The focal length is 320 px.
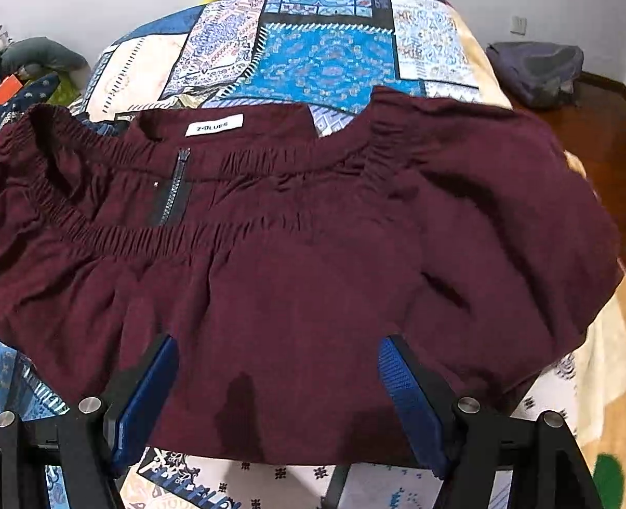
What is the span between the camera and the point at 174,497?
138 millimetres

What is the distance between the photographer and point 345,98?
1.233 feet

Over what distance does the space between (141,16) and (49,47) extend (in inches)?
19.60

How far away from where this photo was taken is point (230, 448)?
13.7 cm

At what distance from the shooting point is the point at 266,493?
13.0cm

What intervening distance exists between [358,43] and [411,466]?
551 millimetres

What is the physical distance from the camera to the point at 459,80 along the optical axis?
0.39 metres

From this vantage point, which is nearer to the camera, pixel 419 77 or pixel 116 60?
pixel 419 77

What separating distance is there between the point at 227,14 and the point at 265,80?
293 millimetres

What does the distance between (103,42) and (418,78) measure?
62.29 inches

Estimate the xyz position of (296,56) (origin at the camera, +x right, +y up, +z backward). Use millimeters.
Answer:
(-18, 320, -446)

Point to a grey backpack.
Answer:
(541, 71)

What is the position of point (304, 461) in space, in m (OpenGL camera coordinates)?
(-0.002, -0.099, -0.131)

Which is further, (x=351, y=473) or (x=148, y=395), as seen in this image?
(x=351, y=473)

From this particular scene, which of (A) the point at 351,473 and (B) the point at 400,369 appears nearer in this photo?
(B) the point at 400,369

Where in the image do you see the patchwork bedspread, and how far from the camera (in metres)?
(328, 50), 0.442 metres

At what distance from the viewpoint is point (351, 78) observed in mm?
406

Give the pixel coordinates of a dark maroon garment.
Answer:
[286, 248]

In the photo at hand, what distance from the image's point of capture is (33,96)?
10.58 inches

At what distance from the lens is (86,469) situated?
42mm
